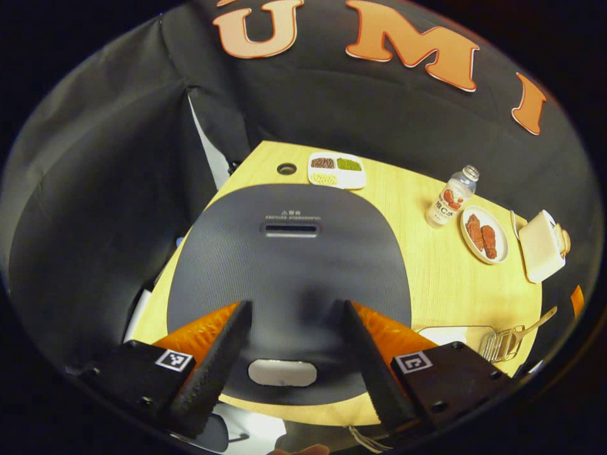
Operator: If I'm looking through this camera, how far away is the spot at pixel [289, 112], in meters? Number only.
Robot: 0.586
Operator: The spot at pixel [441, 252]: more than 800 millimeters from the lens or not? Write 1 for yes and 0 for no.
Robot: 0
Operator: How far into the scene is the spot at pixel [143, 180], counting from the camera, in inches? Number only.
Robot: 23.1
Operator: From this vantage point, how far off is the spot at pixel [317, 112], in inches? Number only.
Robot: 21.6
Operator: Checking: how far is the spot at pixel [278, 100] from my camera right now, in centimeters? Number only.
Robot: 55.4
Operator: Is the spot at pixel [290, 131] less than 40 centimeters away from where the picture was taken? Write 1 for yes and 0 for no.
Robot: 0
